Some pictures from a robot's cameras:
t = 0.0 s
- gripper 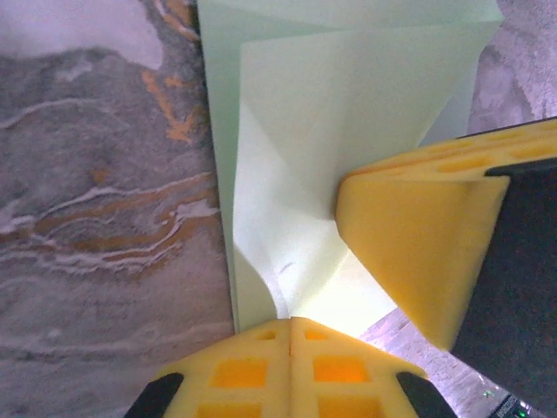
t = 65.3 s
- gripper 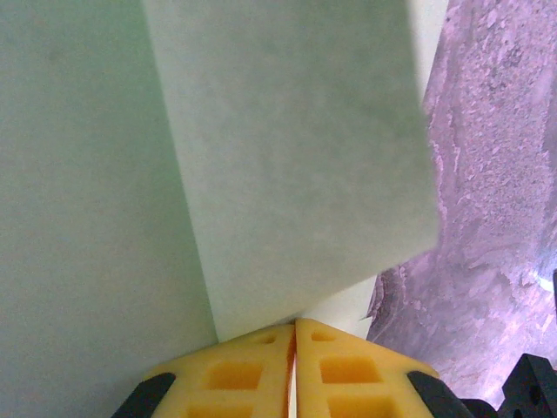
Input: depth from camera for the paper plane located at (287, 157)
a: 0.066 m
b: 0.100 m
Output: a
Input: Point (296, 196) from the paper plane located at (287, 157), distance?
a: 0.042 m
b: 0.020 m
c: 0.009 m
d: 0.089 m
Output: c
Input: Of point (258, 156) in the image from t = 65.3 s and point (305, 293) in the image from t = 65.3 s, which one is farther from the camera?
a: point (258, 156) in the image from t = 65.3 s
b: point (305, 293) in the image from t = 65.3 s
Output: b
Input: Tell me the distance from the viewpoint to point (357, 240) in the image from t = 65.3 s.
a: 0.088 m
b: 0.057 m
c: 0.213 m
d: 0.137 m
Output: a
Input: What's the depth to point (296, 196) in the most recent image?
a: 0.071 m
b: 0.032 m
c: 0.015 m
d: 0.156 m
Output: a
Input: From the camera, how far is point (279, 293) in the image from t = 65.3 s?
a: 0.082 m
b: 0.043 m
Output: a
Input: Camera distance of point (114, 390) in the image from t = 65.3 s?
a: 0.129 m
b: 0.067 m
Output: b
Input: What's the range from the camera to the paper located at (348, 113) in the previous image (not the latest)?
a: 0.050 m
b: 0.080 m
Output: b
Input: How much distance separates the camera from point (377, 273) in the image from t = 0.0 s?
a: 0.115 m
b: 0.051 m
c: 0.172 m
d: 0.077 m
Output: d
